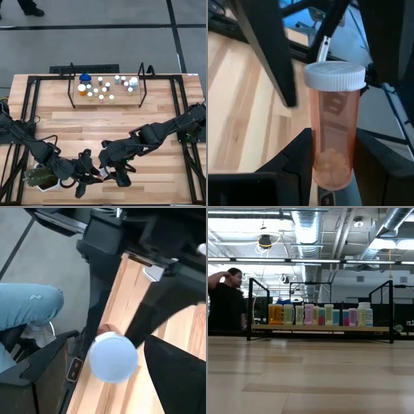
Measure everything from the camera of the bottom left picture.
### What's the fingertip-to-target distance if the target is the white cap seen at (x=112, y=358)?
13 mm

